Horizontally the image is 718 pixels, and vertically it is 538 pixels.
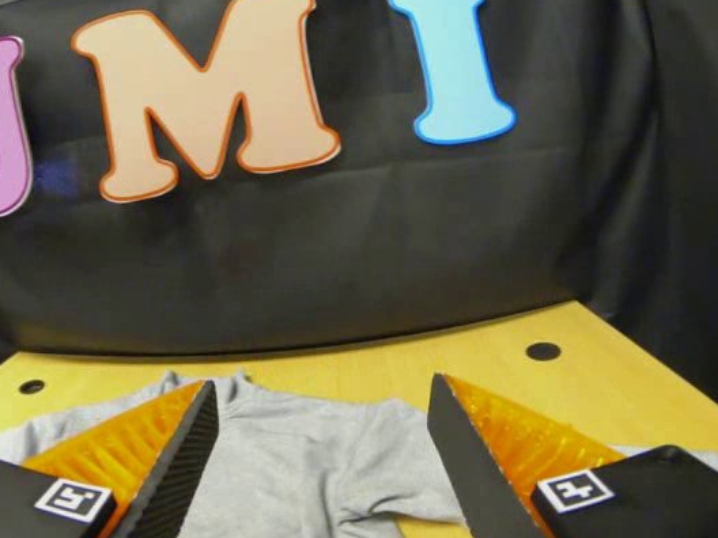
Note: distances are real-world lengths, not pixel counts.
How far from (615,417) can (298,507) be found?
1.222ft

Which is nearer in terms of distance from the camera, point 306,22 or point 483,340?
point 306,22

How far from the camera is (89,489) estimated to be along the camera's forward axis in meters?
0.068

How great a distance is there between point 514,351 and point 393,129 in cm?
41.4

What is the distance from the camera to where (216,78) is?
0.510 metres

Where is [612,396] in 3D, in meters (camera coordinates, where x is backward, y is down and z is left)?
(-0.474, 0.199, -0.327)

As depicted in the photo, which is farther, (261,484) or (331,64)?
(331,64)

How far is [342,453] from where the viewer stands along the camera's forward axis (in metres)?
0.457

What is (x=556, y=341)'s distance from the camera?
62.4 centimetres

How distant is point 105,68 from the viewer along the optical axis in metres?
0.466

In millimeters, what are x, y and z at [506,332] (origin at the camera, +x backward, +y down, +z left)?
(-680, 123, -241)

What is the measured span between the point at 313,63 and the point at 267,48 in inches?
2.75

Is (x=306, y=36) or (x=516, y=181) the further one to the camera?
(x=516, y=181)

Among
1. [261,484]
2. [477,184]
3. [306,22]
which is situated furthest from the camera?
[477,184]

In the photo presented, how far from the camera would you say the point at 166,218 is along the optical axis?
56.6 cm

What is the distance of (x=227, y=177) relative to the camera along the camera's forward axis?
1.840ft

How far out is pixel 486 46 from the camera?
57.8 cm

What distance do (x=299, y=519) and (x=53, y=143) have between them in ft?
2.047

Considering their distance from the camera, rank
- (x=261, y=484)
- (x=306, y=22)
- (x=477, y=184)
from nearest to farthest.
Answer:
(x=261, y=484), (x=306, y=22), (x=477, y=184)

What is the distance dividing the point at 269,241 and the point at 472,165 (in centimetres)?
32.6

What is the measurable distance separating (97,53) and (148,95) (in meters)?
0.113

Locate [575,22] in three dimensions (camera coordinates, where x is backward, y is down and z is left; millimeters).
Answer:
(-585, -470, -404)

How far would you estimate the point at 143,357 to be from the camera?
0.678 meters
